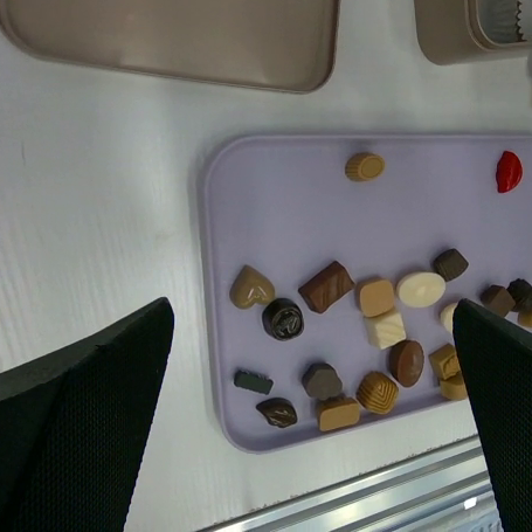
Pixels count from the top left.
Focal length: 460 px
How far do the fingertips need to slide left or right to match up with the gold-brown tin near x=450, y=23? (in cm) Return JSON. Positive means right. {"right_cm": 8.7}
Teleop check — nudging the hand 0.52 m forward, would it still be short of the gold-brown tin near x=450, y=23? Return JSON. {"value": false}
